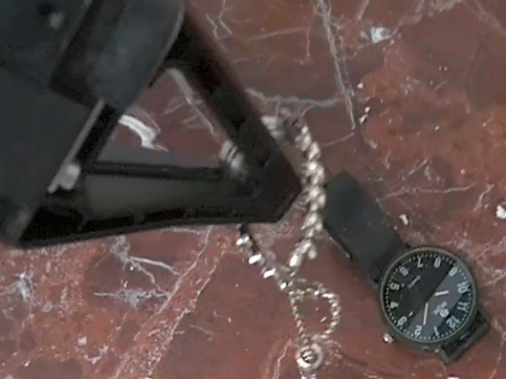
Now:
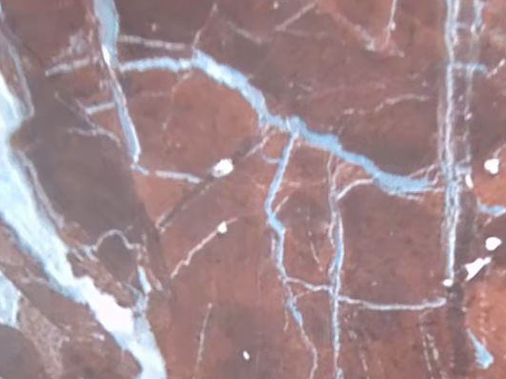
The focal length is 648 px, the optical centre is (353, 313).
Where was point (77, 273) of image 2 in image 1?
hidden
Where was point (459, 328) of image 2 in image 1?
[362, 140]
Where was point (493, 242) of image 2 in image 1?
[367, 109]
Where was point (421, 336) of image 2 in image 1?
[347, 147]
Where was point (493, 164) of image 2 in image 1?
[361, 85]
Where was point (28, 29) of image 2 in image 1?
[149, 102]
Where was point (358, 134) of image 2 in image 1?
[305, 92]
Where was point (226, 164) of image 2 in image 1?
hidden
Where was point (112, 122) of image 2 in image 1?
[198, 122]
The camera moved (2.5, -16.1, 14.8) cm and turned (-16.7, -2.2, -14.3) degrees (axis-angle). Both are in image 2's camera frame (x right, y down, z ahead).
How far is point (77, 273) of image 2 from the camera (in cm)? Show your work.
Same point in image 1: hidden, so can't triangulate
Depth ≈ 14.5 cm
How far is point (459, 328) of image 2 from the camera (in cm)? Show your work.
Same point in image 1: (362, 140)
Lens distortion: small, but non-square pixels can throw off triangulation
Depth ≈ 12.8 cm
